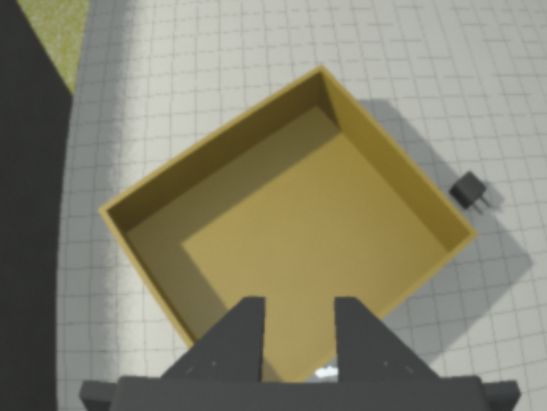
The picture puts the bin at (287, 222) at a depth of 48.9 centimeters.
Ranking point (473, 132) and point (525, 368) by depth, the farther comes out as point (473, 132).
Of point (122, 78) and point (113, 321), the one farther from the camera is point (122, 78).
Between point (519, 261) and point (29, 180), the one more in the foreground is point (519, 261).
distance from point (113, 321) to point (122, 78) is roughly 27.5 centimeters
